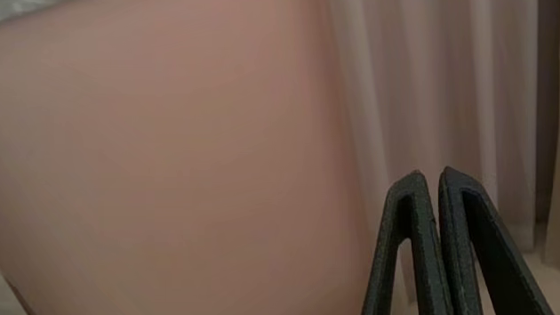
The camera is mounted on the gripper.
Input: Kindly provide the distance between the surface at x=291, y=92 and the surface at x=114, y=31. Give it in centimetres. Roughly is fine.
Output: Approx. 34 cm.
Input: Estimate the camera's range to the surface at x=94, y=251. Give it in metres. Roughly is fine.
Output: Approx. 1.12 m.
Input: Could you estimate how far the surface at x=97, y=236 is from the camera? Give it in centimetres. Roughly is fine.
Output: Approx. 110 cm.
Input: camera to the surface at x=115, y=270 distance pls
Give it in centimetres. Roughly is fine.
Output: Approx. 115 cm.
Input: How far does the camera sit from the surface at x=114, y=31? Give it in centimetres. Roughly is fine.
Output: Approx. 96 cm.
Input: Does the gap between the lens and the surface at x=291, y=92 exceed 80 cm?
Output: Yep.
